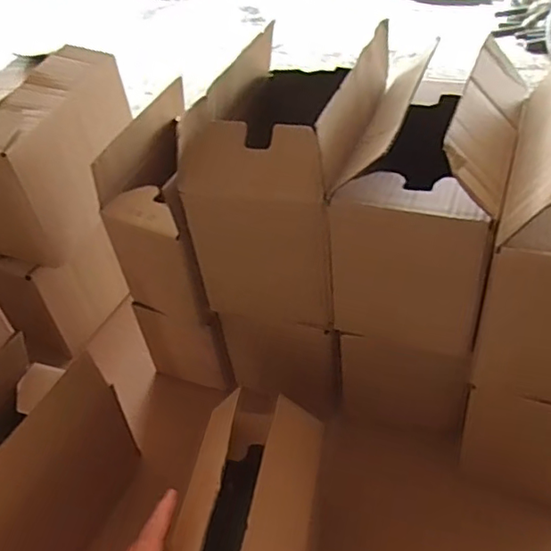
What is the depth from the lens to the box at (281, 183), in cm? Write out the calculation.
Edge pixels: (383, 21), (315, 327)
True size parallel to the image plane ~ 31.9 cm
Size in pixels = sqrt((383 - 315)**2 + (327 - 21)**2) = 313 px
Focal length ~ 570 px
Depth = focal length * true size / size in pixels = 570 * 31.9 / 313 = 58.1 cm
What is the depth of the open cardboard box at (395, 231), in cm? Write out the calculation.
Edge pixels: (492, 38), (423, 349)
True size parallel to the image plane ~ 30.1 cm
Size in pixels = sqrt((492 - 423)**2 + (349 - 38)**2) = 319 px
Depth = focal length * true size / size in pixels = 570 * 30.1 / 319 = 53.8 cm
